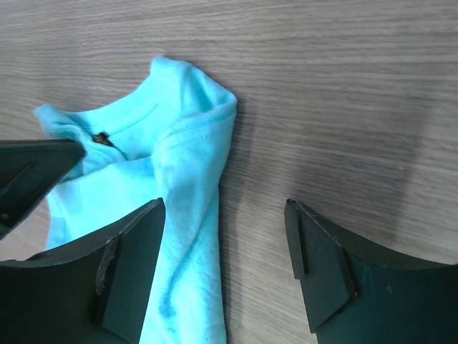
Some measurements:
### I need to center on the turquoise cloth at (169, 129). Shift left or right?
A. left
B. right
A.

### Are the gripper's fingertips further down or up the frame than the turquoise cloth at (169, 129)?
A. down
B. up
A.

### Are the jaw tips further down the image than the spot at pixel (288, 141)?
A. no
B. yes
B.

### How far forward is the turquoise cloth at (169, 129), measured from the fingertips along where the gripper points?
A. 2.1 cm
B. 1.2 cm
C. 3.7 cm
C.

